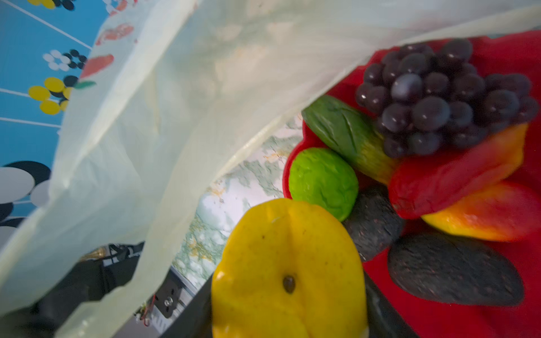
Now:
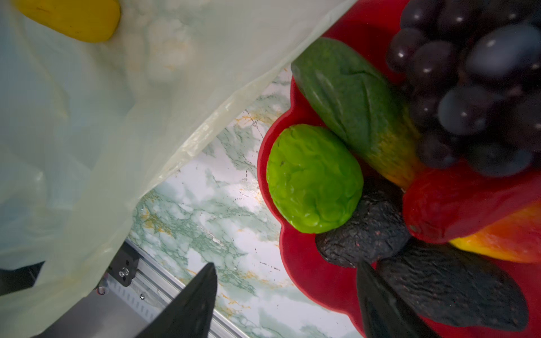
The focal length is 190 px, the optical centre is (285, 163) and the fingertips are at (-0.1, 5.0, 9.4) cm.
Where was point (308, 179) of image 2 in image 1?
[315, 175]
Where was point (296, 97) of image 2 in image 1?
[306, 131]
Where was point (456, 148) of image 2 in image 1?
[401, 142]
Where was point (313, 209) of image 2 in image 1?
[320, 196]
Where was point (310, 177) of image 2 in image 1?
[315, 174]
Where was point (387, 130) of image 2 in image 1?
[364, 141]
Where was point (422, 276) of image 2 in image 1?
[420, 257]
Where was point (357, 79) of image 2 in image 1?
[338, 113]
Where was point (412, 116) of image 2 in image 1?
[378, 130]
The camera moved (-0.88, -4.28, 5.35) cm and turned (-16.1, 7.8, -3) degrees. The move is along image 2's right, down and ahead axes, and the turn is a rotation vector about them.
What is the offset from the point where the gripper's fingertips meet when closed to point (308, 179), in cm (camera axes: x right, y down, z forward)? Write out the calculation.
Same point in image 1: (315, 175)
Lens distortion: small
Without the rotation = (315, 175) rotated by (16.1, -7.8, 3) degrees = (290, 122)
Shift in y = 122 - 179 = -57 px
Pixels from centre = 122 - 163 = -41 px
Depth = (focal length * move down - pixels from centre * move ahead) / shift = (190 * (-4.28) - (-41) * 5.35) / (-57) = (-813.2 - (-219.35)) / (-57) = -593.85 / (-57) = 10.4 cm
Right of the camera = (x - centre x) * depth / focal length = (308 - 285) * 10.4 / 190 = 1.3 cm
Down from the camera = (y - centre y) * depth / focal length = (179 - 163) * 10.4 / 190 = 0.9 cm
From the fingertips = (right, down, depth) - fingertips = (1.3, 0.9, 10.4) - (-0.1, 5.0, 9.4) = (1.4, -4.1, 1.0) cm
If I closed now, would that point be between the fingertips? no
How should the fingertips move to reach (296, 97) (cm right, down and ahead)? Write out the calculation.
Same point in image 1: (306, 131)
Lens distortion: small
Without the rotation = (306, 131) rotated by (16.1, -7.8, 3) degrees = (284, 73)
Shift in y = 73 - 97 = -24 px
Pixels from centre = 73 - 163 = -90 px
Depth = (focal length * move down - pixels from centre * move ahead) / shift = (190 * (-4.28) - (-90) * 5.35) / (-24) = (-813.2 - (-481.5)) / (-24) = -331.7 / (-24) = 13.8 cm
Right of the camera: about 0.8 cm
Down from the camera: about -4.6 cm
From the fingertips = (right, down, depth) - fingertips = (0.8, -4.6, 13.8) - (-0.1, 5.0, 9.4) = (0.9, -9.6, 4.4) cm
If I closed now, would that point be between the fingertips? no
